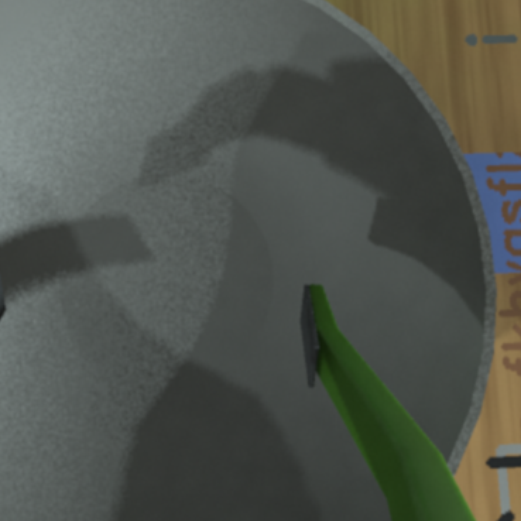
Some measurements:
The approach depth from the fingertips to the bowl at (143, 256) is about 4 centimetres.
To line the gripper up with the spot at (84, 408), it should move 3 centimetres to the left and 6 centimetres down.
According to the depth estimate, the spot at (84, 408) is 20 centimetres from the camera.
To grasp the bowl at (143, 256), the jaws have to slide left.
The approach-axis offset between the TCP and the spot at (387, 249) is 3 centimetres.
